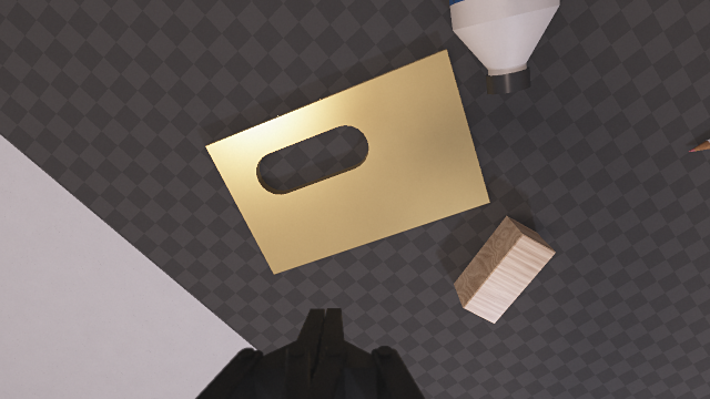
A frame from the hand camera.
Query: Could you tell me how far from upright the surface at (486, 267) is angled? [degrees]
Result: About 1°.
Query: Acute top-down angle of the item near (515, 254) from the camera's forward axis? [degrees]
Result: About 26°.
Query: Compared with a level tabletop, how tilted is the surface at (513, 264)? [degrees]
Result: About 0°.
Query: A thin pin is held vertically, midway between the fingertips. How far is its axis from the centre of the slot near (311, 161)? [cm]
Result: About 3.3 cm.
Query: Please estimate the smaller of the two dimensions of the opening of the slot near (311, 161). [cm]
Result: About 3.9 cm.
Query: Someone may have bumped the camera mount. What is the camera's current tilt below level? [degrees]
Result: About 69°.
